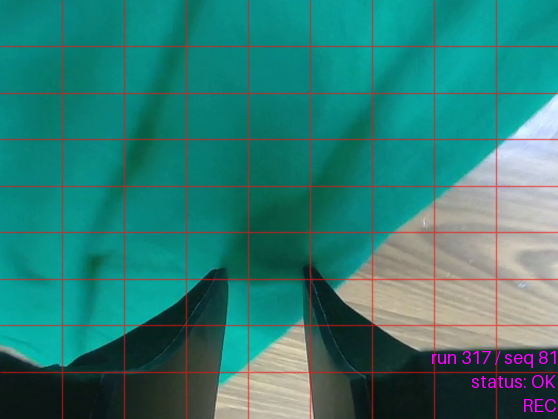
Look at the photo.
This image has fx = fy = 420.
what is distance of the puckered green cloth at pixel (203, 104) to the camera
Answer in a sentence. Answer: I'd say 4.5 in.
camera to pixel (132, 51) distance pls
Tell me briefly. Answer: 4.2 in.
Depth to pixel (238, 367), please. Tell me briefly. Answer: 7.7 in from the camera.
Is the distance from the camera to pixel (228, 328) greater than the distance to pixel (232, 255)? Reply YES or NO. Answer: YES
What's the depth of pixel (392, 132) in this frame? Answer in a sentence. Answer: I'd say 4.4 in.
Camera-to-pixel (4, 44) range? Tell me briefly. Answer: Looks like 4.3 in.
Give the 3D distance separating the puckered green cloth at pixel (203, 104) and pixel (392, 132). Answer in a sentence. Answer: That's roughly 2.0 in.
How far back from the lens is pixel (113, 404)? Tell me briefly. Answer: 1.9 in from the camera.
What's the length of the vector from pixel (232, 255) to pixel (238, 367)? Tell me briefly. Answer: Straight line: 3.0 in.
